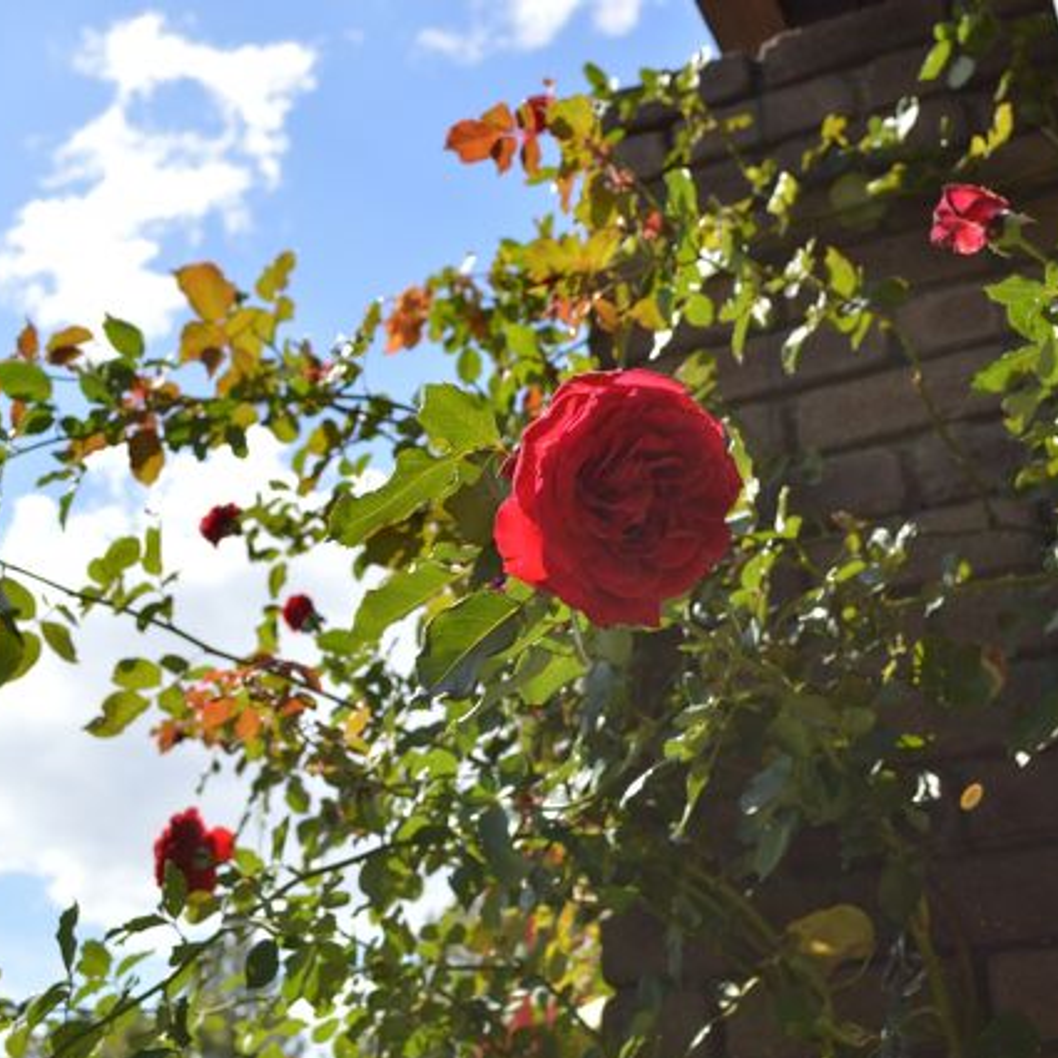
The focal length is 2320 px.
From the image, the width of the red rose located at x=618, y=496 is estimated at 9.3 centimeters.
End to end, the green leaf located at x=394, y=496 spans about 5.5 centimeters.
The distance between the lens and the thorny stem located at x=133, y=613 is 128.2 centimeters.
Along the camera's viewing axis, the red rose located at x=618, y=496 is 86.7 centimeters out.
